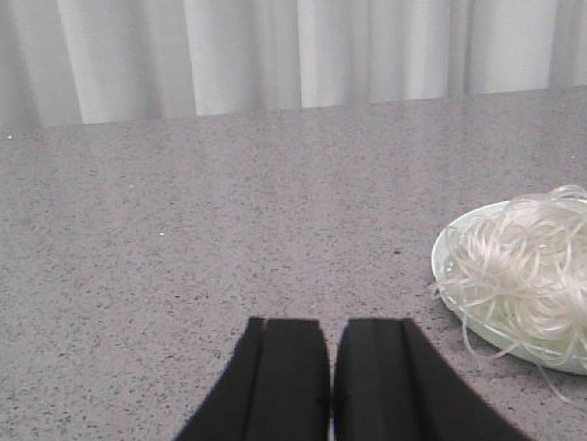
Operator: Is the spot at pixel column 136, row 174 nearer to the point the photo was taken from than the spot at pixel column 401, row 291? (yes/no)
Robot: No
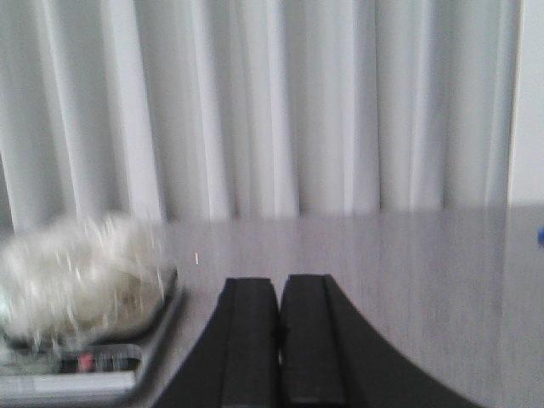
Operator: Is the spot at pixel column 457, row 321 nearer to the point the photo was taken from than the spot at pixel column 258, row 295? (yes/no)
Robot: No
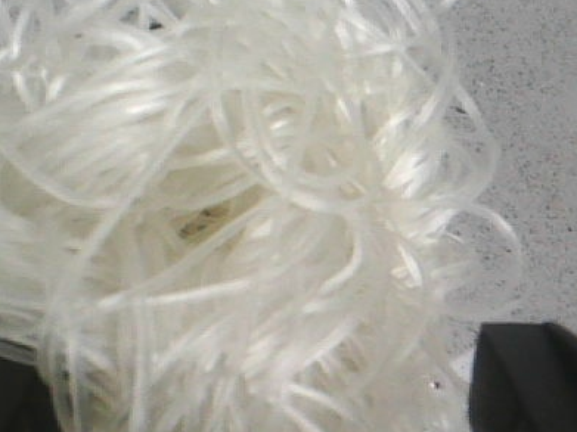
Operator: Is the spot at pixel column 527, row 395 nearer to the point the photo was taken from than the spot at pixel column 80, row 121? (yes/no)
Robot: Yes
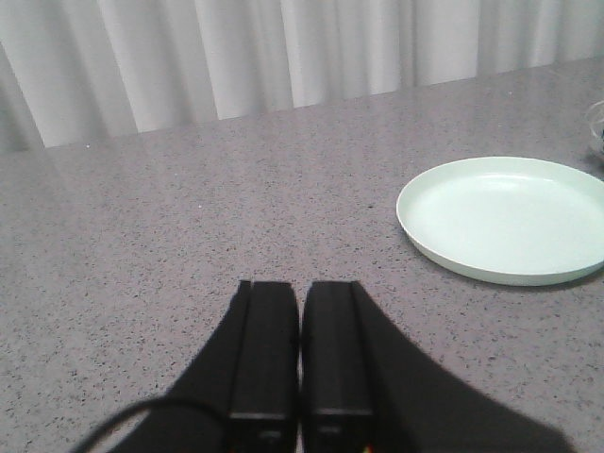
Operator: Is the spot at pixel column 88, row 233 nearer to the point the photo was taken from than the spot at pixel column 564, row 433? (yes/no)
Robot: No
